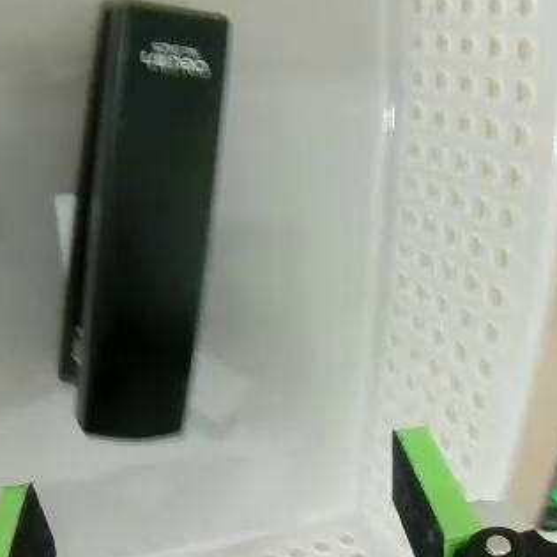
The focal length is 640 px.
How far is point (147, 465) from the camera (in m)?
0.234
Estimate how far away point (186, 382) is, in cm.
16.3
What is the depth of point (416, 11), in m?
0.185
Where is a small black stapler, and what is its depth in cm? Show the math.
Pixel: (145, 216)
Edges: (117, 439), (165, 5)
Apparent span = √((165 - 117)² + (439 - 5)²) = 437 px
Real span ≈ 10.9 cm
Distance = focal length × real span / apparent span = 640 × 10.9 / 437 = 16.0 cm
